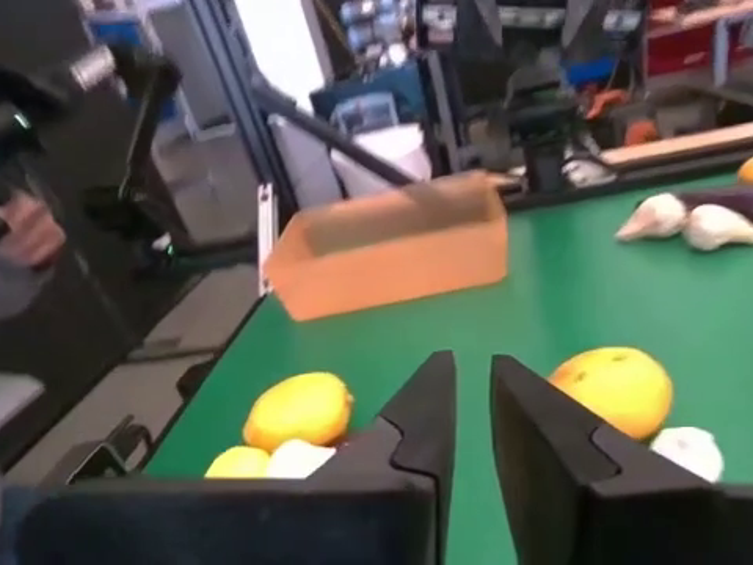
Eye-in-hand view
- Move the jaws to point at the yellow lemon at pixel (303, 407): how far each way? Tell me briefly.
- Approximately 9.5 centimetres left and 14.2 centimetres down.
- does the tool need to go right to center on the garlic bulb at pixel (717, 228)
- Yes.
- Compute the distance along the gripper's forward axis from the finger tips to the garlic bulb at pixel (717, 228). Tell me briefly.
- 35.5 centimetres along the approach axis.
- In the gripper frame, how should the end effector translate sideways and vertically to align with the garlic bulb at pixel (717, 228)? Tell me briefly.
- Move 25.4 centimetres right and 5.8 centimetres down.
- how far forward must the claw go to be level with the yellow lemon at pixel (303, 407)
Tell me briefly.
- Approximately 19.6 centimetres.
